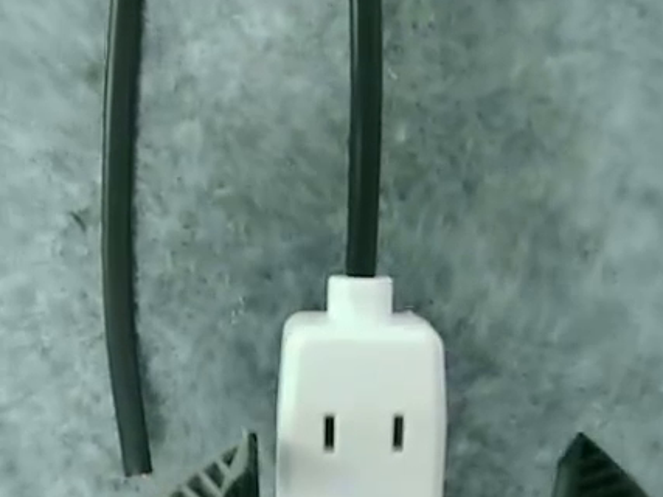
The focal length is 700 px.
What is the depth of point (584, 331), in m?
0.142
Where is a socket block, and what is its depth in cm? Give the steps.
Pixel: (361, 424)
Edge pixels: (276, 433), (444, 436)
Span in the image = √((444 − 276)² + (436 − 433)²) = 168 px
Real span ≈ 2.9 cm
Depth = focal length × real span ÷ span in the image = 700 × 2.9 ÷ 168 = 12.1 cm
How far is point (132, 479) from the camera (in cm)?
14.2
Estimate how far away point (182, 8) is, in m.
0.129
